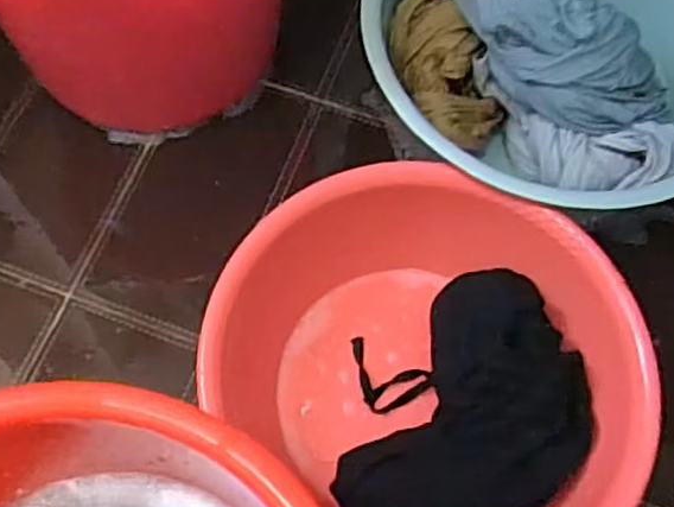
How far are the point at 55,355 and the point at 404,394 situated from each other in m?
0.336

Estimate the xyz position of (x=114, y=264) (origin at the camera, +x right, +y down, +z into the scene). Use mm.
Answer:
(-276, 13, 970)

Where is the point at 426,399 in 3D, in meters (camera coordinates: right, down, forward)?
(0.083, 0.134, 0.733)

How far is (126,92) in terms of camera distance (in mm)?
778

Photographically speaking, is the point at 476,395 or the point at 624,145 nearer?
the point at 476,395

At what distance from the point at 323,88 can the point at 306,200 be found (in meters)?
0.266

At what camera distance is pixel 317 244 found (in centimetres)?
70.1

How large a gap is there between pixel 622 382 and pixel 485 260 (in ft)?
0.524

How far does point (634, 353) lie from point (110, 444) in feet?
1.353

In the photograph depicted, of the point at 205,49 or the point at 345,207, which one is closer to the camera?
the point at 345,207

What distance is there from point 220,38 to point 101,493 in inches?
17.24

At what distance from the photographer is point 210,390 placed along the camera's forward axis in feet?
2.053

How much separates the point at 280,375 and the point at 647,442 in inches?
12.73

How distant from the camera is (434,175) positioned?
69.8 cm

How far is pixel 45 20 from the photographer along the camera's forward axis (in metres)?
0.664

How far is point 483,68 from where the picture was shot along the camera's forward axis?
76.3 cm

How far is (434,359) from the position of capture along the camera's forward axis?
0.725 meters

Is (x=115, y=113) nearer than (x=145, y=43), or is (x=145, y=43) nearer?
(x=145, y=43)

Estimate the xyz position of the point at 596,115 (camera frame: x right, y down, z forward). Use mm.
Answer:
(245, -130, 739)

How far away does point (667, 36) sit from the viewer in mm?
847

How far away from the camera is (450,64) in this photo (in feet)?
2.475
